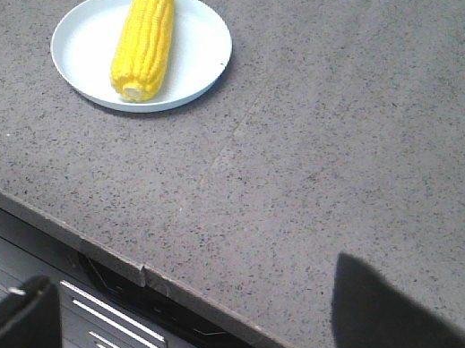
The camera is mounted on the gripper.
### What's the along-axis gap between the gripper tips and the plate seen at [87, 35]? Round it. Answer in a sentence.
The fingertips would draw even with the plate seen at [87, 35] after a forward move of 41 centimetres.

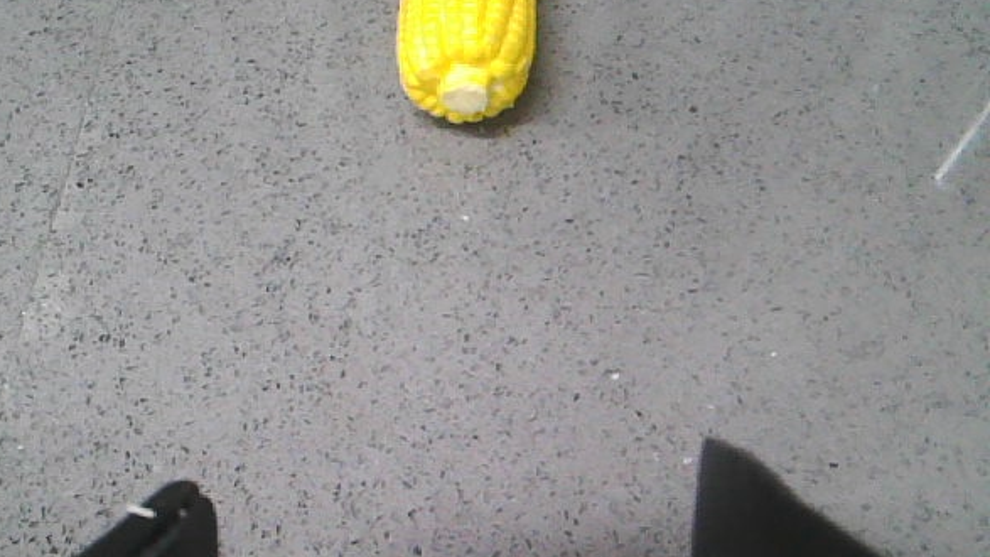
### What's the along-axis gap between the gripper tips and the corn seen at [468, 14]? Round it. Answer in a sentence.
The fingertips would draw even with the corn seen at [468, 14] after a forward move of 21 centimetres.

